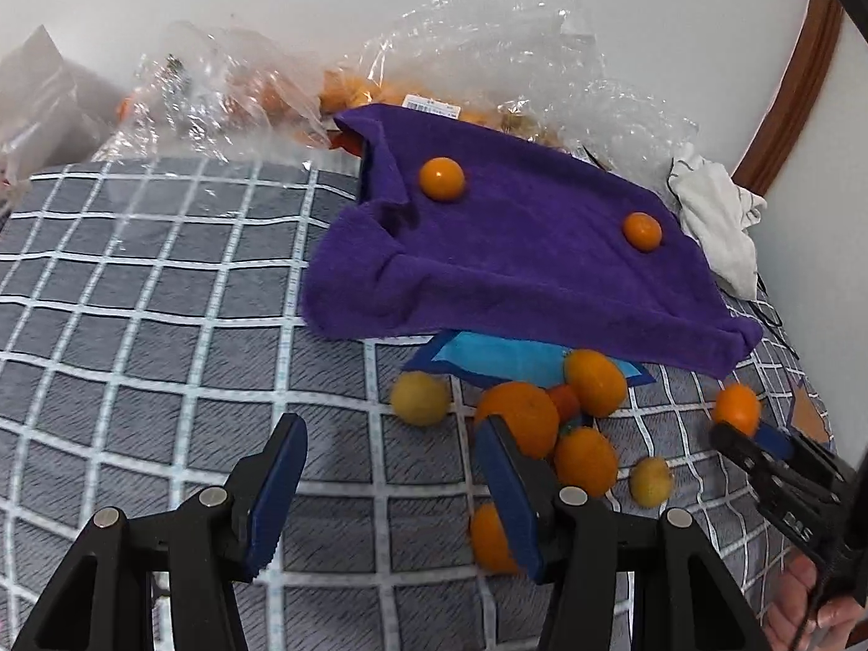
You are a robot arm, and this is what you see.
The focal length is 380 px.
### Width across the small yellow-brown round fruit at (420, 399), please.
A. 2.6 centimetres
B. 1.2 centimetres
A

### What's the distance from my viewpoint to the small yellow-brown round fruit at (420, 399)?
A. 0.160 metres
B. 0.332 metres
A

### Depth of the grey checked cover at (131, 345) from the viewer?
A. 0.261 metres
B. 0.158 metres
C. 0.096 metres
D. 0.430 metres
B

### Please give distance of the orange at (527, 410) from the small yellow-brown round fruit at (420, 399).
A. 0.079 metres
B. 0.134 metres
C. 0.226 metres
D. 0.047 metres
D

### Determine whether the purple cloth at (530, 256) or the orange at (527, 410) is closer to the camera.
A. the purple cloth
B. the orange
B

